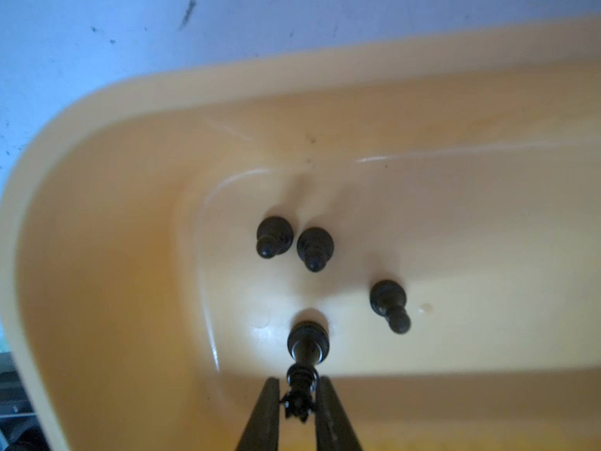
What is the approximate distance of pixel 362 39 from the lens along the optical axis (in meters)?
0.101

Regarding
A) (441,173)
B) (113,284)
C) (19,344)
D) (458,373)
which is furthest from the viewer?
(458,373)

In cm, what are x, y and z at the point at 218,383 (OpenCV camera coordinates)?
(-4.3, 7.7, 13.1)

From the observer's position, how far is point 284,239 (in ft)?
0.354

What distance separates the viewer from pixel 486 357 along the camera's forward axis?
0.123 m

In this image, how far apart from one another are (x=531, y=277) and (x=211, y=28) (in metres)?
0.161

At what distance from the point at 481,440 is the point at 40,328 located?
0.186m

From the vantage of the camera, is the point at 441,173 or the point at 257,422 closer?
the point at 257,422

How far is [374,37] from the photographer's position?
10.1 centimetres

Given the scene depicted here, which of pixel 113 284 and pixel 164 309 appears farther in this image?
pixel 164 309

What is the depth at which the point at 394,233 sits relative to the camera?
0.366 feet

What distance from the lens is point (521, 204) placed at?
10.6cm

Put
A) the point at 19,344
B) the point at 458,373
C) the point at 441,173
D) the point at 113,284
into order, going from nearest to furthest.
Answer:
the point at 19,344 → the point at 113,284 → the point at 441,173 → the point at 458,373

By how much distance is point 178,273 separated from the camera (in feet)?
0.375

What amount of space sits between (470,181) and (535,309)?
6.4 centimetres

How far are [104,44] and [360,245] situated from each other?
127 mm

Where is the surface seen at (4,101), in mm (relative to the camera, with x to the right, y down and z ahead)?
(-125, -49, 112)

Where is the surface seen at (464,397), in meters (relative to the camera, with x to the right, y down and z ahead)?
(0.083, 0.082, 0.129)

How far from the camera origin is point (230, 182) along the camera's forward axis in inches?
4.31

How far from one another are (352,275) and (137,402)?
9.4 cm

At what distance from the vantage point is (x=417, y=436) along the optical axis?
0.130 metres

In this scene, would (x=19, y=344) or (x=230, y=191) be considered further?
(x=230, y=191)

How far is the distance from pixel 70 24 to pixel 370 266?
0.150m
